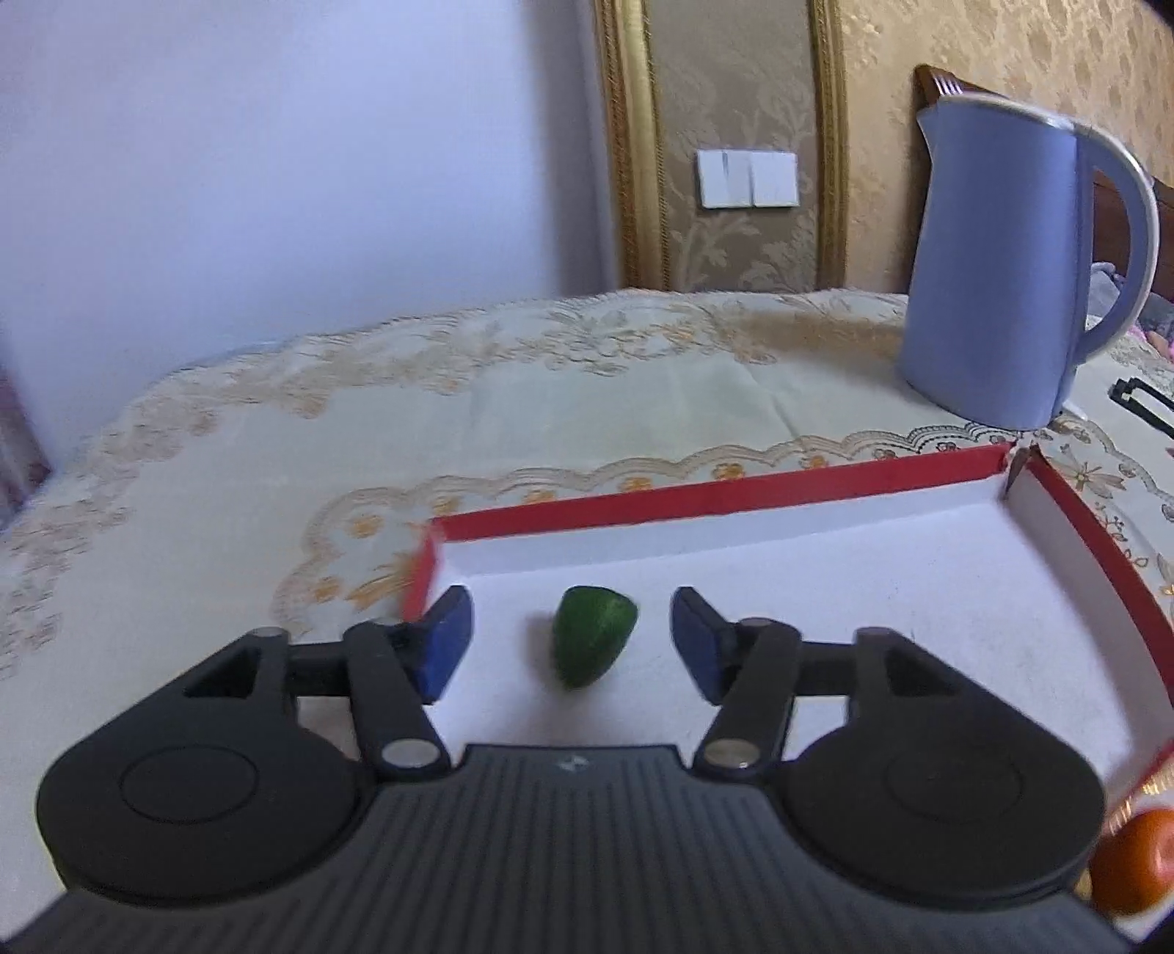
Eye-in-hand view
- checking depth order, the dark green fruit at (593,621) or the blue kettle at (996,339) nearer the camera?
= dark green fruit
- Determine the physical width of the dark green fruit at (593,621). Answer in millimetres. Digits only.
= 27
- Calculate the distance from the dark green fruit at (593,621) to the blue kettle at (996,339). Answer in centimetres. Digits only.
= 33.2
